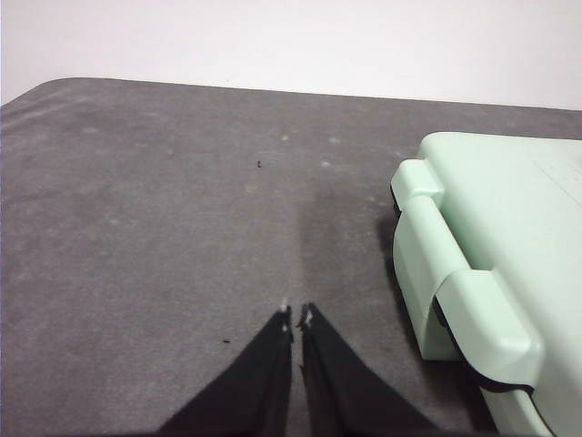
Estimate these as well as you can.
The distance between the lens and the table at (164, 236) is 0.334 m.
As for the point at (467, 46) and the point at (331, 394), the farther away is the point at (467, 46).
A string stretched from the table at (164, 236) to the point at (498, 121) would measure 0.536 m.
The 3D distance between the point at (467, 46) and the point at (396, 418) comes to 0.709 m.
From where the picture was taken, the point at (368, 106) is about 0.654 m away.
